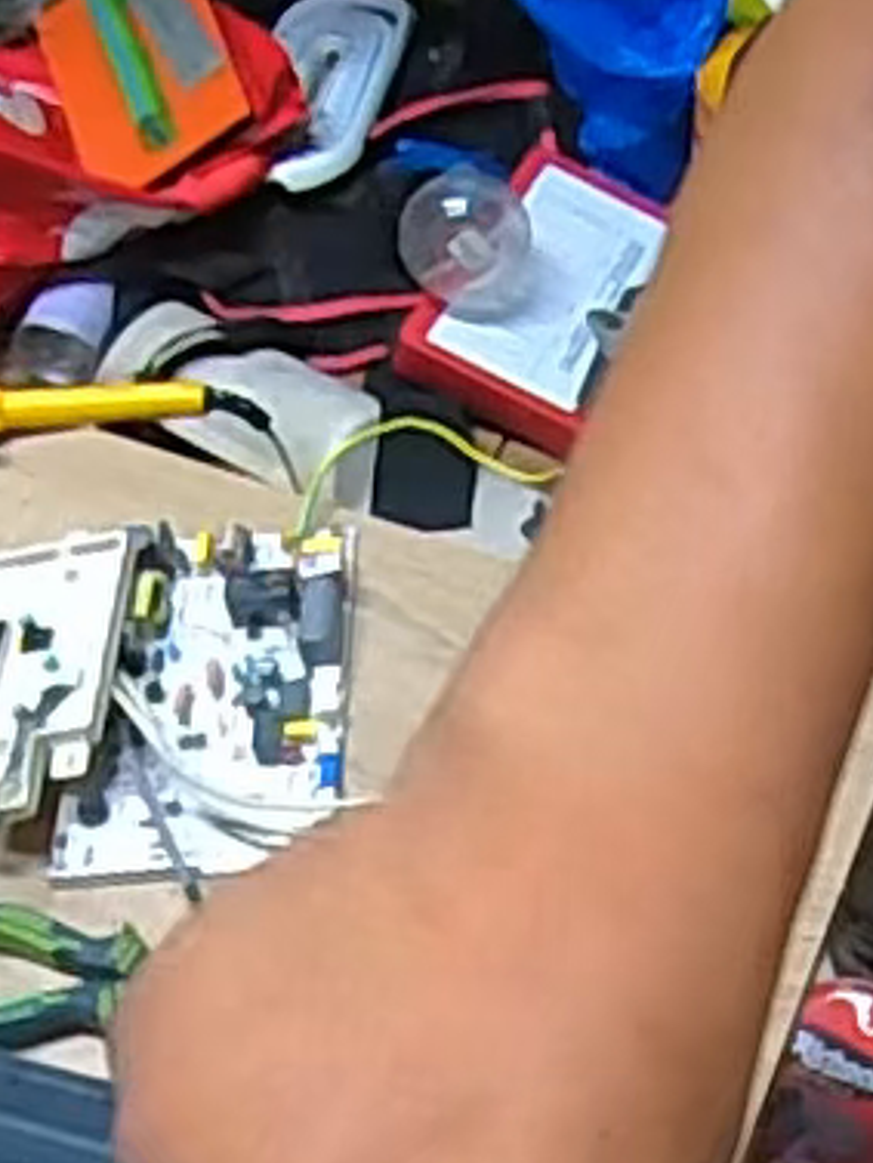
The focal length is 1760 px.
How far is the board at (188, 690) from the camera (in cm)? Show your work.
Endpoints: (199, 531), (199, 886)
True span: about 15.6 cm
Span in pixels = 886 - 531 = 355 px
Distance from the camera = focal length * true span / span in pixels = 1760 * 15.6 / 355 = 77.3 cm
